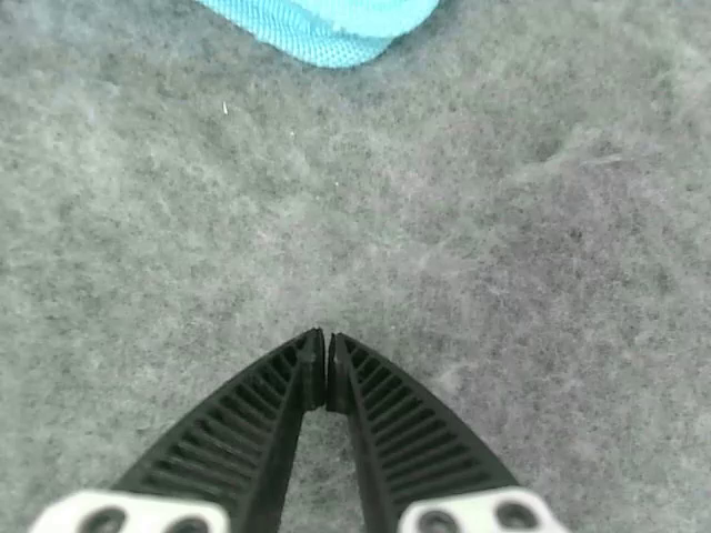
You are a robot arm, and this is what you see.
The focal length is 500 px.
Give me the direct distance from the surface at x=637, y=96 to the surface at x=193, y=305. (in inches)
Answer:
5.7 in
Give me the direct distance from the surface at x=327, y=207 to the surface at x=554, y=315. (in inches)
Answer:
2.9 in
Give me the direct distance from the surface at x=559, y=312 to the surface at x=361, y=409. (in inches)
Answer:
2.9 in
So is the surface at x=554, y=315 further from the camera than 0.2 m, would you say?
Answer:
no
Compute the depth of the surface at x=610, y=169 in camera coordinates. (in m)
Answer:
0.151 m
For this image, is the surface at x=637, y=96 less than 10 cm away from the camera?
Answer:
no
